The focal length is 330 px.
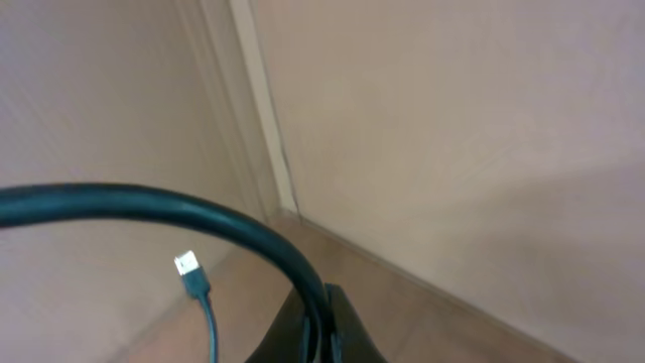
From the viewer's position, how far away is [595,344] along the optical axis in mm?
290

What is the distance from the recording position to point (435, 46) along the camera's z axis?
223mm

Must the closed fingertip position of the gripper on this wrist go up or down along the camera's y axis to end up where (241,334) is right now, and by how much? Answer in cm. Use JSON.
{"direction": "down", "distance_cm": 14.7}

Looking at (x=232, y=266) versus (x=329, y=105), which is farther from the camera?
(x=232, y=266)

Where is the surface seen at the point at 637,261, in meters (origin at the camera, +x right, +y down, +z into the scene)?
(0.219, 0.056, 0.223)

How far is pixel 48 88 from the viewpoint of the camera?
0.811 feet

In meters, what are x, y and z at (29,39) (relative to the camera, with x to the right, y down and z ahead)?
(-0.205, -0.100, 0.230)

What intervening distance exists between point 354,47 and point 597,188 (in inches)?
7.77

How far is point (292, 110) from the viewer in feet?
1.177

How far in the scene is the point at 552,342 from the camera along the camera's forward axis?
0.324 meters

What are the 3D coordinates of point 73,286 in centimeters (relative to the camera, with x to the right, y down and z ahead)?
(-23.9, 10.3, 31.4)

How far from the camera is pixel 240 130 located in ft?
1.315

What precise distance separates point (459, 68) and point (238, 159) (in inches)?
11.11

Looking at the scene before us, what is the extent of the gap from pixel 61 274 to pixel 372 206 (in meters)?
0.313

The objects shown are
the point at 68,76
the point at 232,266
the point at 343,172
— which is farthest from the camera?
the point at 232,266

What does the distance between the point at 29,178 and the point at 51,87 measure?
2.94 inches

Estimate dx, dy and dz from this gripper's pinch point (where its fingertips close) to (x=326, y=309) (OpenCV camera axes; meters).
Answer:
(0.002, -0.006, -0.021)

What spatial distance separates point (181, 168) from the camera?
1.182 feet

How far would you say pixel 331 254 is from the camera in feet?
1.494

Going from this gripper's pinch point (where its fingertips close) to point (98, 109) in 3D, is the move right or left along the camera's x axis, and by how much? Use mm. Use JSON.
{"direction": "left", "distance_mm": 189}

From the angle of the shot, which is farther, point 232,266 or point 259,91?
point 232,266

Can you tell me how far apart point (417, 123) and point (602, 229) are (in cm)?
14.8

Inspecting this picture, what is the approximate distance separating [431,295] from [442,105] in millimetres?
251

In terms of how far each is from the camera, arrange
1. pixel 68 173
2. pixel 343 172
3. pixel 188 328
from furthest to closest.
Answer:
pixel 188 328, pixel 343 172, pixel 68 173

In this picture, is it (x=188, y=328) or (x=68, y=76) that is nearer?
(x=68, y=76)

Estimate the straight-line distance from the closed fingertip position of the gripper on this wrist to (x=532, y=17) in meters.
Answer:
0.193

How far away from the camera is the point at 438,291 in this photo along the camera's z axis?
39.2 cm
